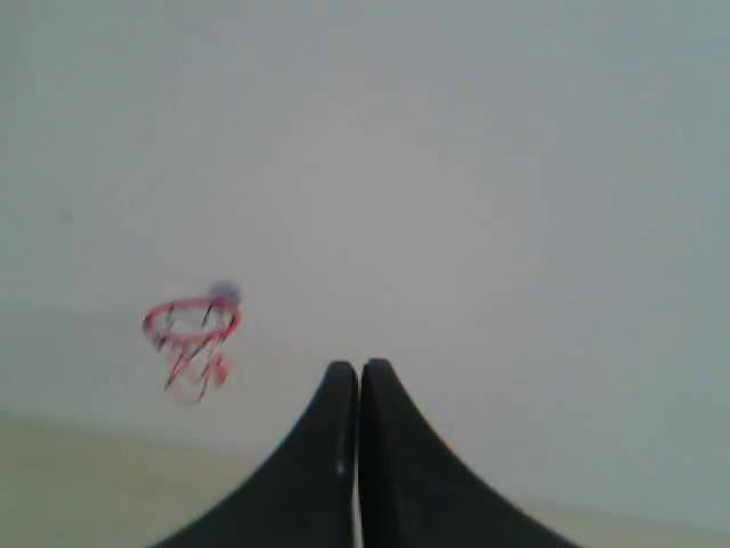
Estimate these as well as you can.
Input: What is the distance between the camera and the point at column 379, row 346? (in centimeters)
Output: 67.1
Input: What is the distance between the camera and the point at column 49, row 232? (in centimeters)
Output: 72.3
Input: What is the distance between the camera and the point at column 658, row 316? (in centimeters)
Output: 60.4
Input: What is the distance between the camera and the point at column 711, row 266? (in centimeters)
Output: 57.9
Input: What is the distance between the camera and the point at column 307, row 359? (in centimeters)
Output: 69.7
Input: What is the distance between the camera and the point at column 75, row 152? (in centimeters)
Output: 68.2
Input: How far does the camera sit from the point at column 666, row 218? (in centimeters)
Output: 57.3
